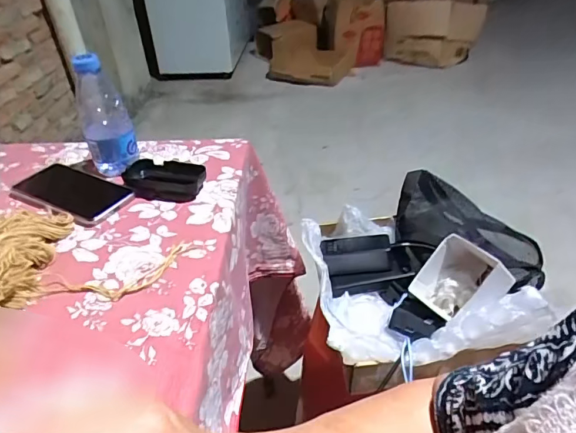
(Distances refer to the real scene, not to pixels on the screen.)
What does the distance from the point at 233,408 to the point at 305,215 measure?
147.3 centimetres

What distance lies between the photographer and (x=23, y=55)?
2204mm

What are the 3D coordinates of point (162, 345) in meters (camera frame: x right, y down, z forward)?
(-0.114, 0.117, 0.396)

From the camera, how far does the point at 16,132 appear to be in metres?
2.060

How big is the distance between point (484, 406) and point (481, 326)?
32.3 cm

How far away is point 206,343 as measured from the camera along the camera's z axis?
15.90 inches

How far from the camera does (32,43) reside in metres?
2.241

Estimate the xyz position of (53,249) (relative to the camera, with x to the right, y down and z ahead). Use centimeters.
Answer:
(-27.2, 3.8, 50.5)

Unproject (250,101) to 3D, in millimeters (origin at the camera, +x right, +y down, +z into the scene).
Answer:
(-251, -761, 2889)

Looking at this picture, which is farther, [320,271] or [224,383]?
[320,271]

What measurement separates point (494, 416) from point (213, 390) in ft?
0.917

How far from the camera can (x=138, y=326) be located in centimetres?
41.3

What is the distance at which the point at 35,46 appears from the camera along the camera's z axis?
2.258 meters

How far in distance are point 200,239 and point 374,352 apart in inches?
11.55

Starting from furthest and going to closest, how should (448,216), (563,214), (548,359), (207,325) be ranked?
(563,214) → (448,216) → (207,325) → (548,359)

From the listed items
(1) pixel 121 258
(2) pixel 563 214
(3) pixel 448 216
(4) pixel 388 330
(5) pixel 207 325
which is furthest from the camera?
(2) pixel 563 214

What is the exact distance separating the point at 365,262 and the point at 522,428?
56.6 centimetres

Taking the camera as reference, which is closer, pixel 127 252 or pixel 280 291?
pixel 127 252

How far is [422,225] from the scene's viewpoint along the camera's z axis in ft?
2.667

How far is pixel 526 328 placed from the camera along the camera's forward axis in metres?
0.571

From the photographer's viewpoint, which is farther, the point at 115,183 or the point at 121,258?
the point at 115,183

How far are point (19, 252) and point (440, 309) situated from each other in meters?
0.605

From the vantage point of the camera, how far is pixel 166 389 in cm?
35.9
